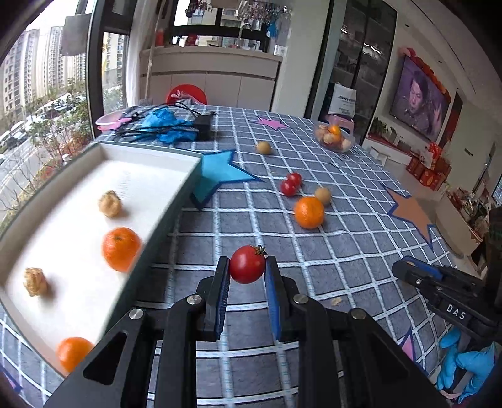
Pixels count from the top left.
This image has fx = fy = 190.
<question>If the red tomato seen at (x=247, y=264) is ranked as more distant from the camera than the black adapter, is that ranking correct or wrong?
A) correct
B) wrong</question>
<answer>B)</answer>
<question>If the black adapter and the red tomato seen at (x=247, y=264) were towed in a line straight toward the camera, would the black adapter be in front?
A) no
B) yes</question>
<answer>A)</answer>
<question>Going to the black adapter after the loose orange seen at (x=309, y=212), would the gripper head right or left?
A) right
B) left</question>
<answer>B)</answer>
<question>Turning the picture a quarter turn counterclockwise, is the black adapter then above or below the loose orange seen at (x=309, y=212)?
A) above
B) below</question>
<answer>B)</answer>
